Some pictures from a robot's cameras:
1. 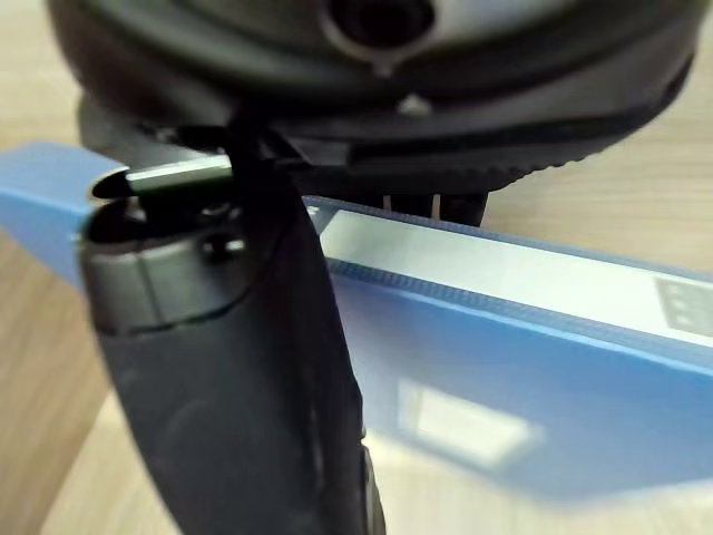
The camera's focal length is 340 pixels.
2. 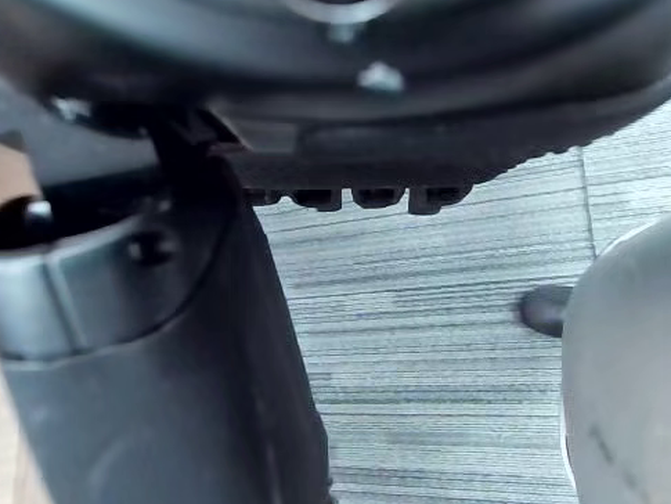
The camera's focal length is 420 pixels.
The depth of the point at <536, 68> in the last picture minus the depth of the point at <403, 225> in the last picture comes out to -22.6 inches.
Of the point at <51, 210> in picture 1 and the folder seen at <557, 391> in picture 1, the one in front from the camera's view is the folder seen at <557, 391> in picture 1.
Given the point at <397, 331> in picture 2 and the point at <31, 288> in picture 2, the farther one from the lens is the point at <397, 331> in picture 2.
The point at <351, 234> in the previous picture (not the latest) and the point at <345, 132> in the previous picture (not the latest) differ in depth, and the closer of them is the point at <345, 132> in the previous picture (not the latest).
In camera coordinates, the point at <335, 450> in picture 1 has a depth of 2.5 inches.
